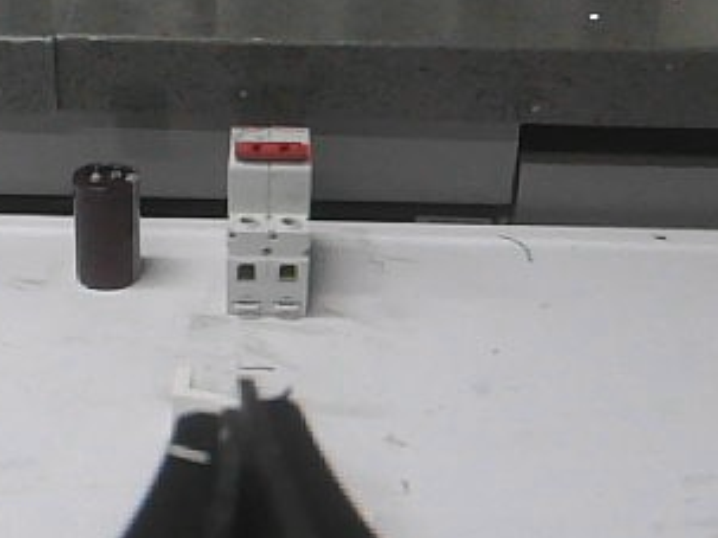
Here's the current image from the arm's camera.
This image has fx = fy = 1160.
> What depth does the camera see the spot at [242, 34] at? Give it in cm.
55.0 centimetres.
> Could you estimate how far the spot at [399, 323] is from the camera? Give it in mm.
Maybe 512 millimetres.
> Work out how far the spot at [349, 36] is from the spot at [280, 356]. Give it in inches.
6.5 inches or so.
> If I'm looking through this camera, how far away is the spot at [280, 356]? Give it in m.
Roughly 0.484 metres from the viewpoint.
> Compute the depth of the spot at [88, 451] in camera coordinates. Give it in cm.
About 42.1 centimetres from the camera.
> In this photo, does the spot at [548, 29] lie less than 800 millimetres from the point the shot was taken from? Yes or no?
yes
